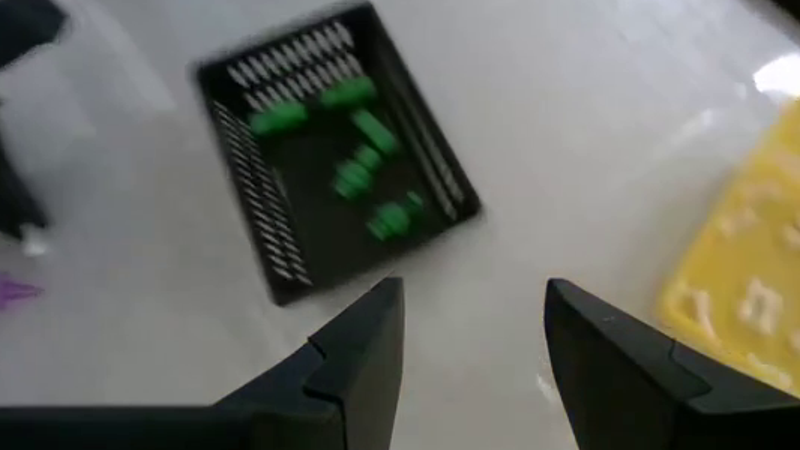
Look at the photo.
In camera coordinates, the black basket @ <314, 243> has a depth of 292 millimeters.
The fingertips would draw even with the yellow basket @ <791, 299> after a forward move of 146 millimeters.
The left/right displacement of the yellow basket @ <791, 299> relative to the tool tip is 189 millimeters to the right.
The side-to-side move that centers the gripper on the black basket @ <314, 243> is 86 millimeters to the left.
